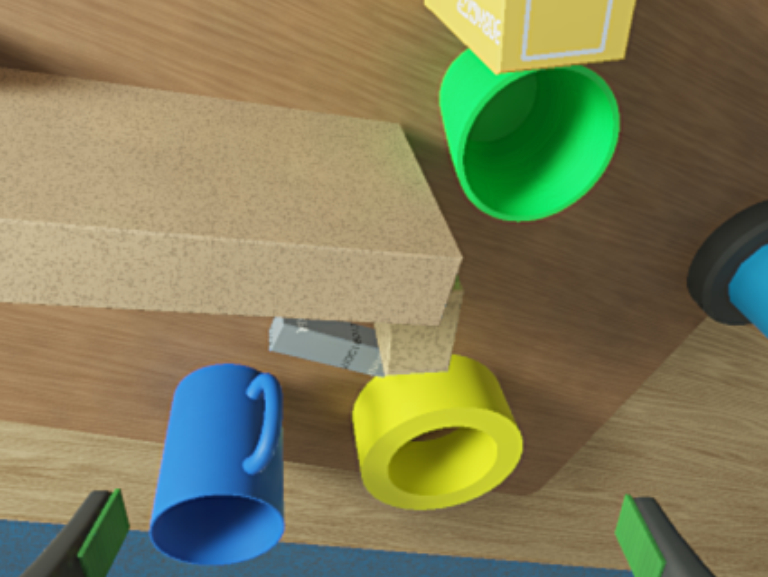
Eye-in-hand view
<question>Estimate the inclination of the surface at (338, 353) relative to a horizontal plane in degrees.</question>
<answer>0</answer>
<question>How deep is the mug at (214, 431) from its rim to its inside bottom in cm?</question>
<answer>9.1</answer>
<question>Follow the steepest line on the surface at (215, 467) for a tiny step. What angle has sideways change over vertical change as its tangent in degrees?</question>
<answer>0</answer>
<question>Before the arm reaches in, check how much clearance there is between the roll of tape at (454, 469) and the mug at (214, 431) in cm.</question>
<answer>5.2</answer>
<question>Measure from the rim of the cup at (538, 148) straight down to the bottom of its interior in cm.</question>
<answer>6.2</answer>
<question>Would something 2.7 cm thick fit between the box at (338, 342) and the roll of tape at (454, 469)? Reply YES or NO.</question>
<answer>NO</answer>
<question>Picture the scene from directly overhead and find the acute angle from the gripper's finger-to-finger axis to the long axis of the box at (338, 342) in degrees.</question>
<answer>26</answer>
